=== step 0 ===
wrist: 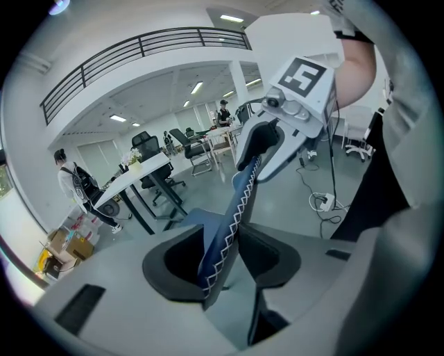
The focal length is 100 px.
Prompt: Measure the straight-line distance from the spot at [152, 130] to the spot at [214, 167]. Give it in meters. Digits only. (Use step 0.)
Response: 4.45

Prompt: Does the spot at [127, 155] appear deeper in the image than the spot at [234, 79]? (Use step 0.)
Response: nope

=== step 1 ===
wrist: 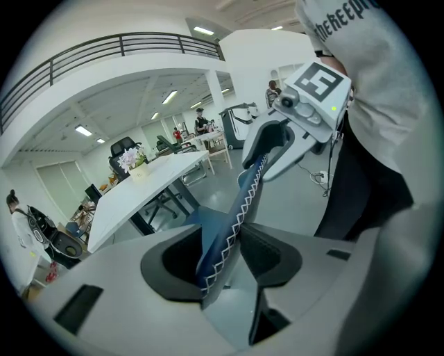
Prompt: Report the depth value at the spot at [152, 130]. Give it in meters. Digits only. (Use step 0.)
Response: 4.37

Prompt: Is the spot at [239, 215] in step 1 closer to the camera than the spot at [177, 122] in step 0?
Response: yep

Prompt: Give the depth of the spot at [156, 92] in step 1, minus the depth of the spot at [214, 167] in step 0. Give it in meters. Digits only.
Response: 0.46

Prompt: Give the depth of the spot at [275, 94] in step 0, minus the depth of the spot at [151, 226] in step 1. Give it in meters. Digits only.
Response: -1.04

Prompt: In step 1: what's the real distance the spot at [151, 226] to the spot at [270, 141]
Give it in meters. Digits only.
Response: 1.59

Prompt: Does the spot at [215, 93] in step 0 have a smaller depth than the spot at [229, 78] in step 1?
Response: nope

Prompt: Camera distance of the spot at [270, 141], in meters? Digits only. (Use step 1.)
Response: 0.18

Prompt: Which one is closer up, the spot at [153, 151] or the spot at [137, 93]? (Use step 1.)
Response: spot at [137, 93]

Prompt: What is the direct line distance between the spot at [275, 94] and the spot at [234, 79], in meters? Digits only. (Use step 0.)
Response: 3.20

